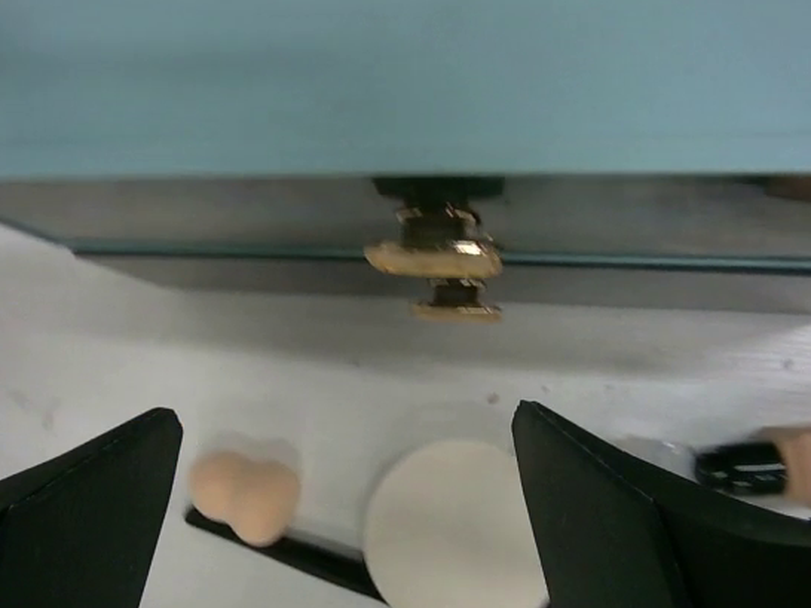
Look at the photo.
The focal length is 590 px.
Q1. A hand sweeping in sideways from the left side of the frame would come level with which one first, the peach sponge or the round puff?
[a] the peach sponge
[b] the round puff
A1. a

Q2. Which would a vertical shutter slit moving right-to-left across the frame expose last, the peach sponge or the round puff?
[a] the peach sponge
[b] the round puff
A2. a

